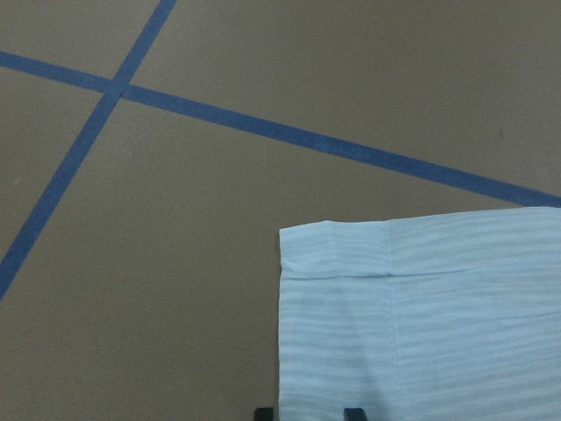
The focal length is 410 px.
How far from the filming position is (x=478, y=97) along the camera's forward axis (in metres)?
0.221

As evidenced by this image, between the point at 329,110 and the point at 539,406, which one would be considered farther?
the point at 329,110

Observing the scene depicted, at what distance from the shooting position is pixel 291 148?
0.212 meters

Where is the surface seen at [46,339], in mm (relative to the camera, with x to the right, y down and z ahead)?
(-102, 55, 177)

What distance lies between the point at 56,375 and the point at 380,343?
137 millimetres

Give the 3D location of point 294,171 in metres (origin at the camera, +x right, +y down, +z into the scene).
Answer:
(0.007, -0.021, 0.207)

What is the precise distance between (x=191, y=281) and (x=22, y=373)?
79 mm

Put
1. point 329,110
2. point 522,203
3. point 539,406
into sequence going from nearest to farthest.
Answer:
1. point 539,406
2. point 522,203
3. point 329,110

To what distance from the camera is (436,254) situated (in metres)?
0.187

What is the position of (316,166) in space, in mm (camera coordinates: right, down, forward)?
(18, -24, 207)

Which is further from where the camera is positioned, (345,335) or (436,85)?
(436,85)

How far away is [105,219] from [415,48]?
0.194m

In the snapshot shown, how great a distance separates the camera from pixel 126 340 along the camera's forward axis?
6.92 inches

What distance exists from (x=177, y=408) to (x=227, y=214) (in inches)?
3.41

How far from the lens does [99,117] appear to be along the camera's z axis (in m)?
0.223

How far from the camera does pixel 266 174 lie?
0.677 ft

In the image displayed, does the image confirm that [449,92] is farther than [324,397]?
Yes

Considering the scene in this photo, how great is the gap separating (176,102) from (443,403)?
194 mm

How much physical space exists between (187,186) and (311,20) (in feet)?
0.425

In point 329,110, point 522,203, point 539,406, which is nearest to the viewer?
point 539,406

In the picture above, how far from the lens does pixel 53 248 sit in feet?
0.634

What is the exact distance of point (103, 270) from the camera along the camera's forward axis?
0.618 ft

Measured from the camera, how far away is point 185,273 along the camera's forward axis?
18.7 centimetres
